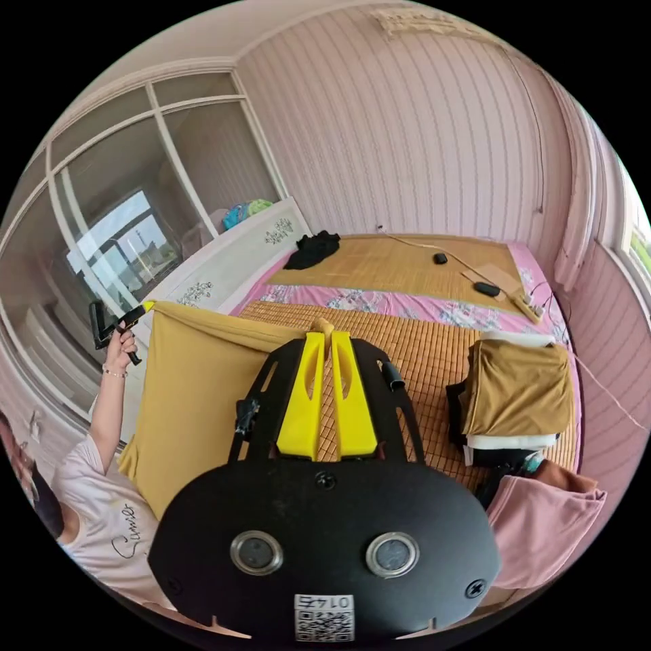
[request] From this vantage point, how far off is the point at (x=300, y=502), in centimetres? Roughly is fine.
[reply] 4 centimetres
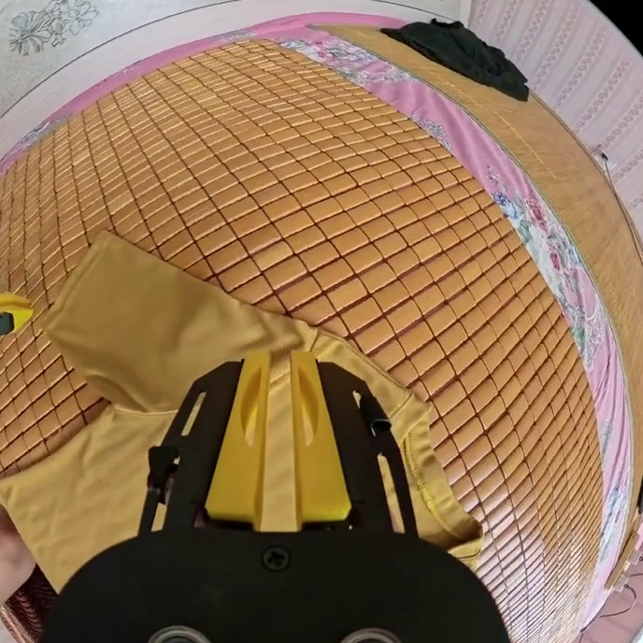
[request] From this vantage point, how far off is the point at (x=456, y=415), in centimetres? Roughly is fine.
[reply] 31 centimetres
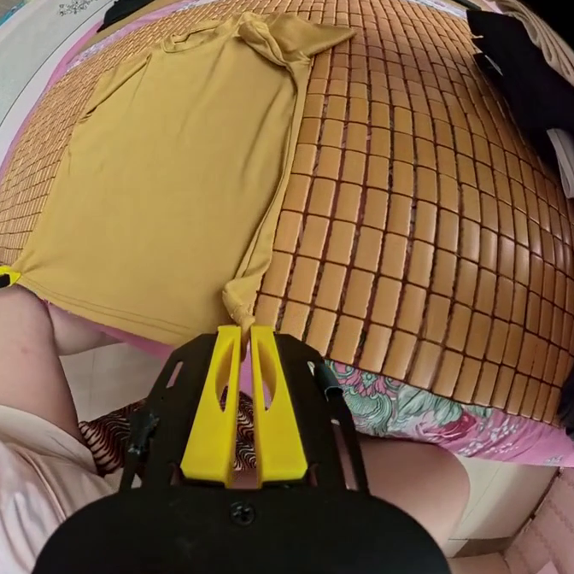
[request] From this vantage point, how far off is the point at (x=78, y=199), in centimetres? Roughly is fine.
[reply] 30 centimetres
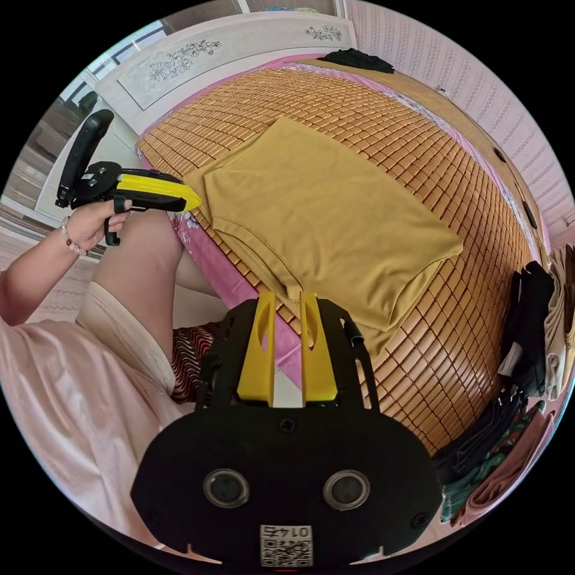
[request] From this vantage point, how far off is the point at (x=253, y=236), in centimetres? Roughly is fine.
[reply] 28 centimetres
